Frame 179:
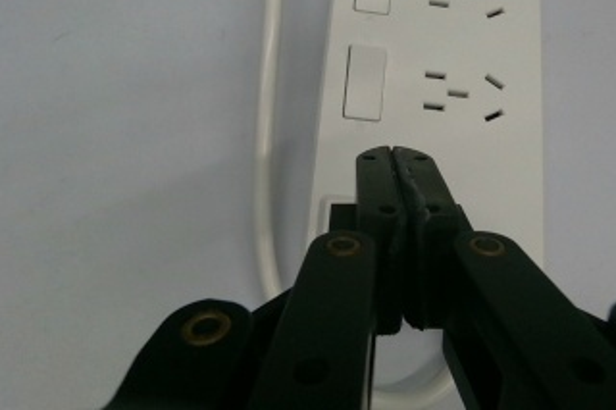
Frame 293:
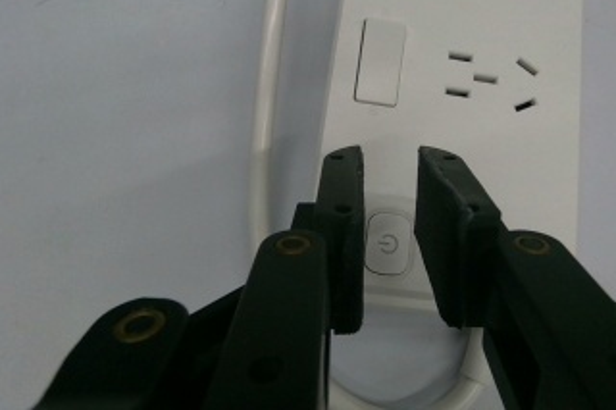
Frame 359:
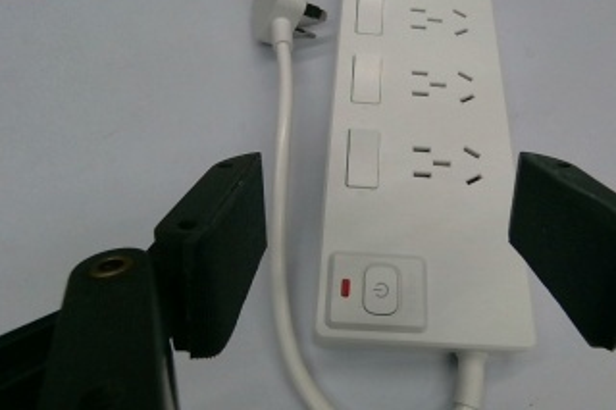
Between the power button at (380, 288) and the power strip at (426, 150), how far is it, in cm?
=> 6.6 cm
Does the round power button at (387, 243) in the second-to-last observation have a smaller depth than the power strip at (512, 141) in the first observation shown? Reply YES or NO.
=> YES
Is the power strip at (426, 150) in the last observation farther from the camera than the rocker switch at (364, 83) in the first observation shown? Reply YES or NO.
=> YES
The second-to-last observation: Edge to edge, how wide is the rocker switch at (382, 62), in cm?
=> 1.4 cm
